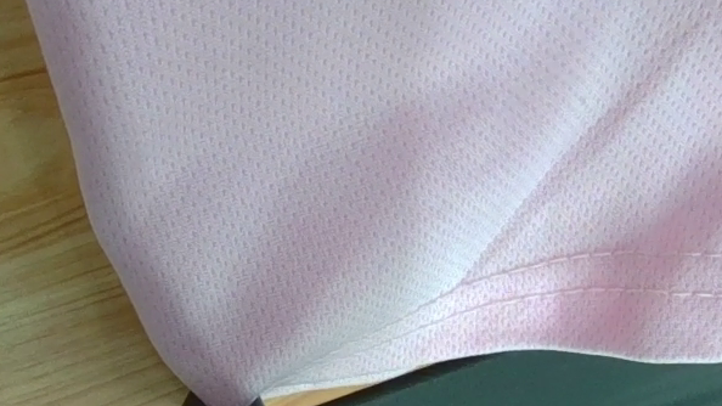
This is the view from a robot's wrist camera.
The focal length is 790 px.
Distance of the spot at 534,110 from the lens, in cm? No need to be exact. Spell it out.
Thirteen centimetres.
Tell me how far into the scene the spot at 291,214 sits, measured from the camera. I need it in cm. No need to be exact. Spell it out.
Twelve centimetres.
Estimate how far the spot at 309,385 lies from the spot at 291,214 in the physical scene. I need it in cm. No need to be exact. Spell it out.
Four centimetres.
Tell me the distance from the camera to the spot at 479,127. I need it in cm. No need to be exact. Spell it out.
Twelve centimetres.
